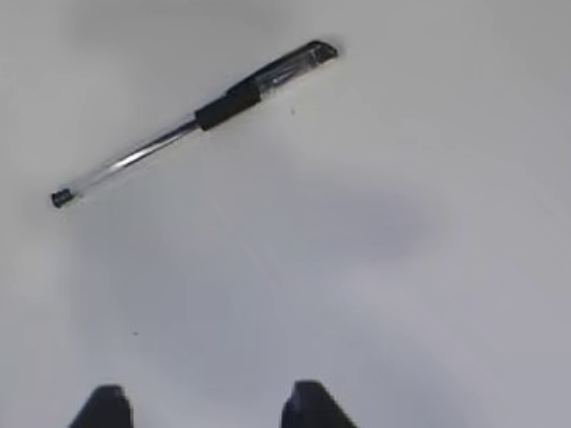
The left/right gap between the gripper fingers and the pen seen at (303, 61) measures 49 millimetres right.
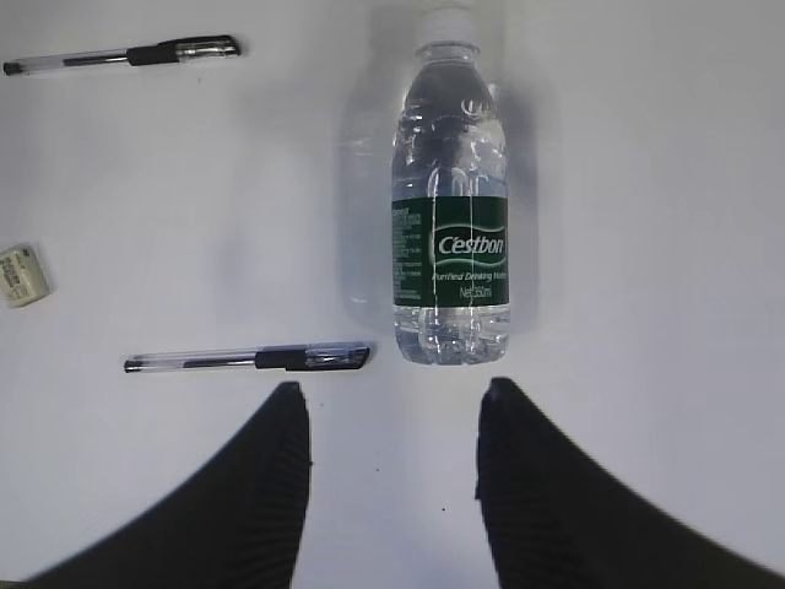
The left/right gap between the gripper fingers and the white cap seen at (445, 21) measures 32 millimetres right.
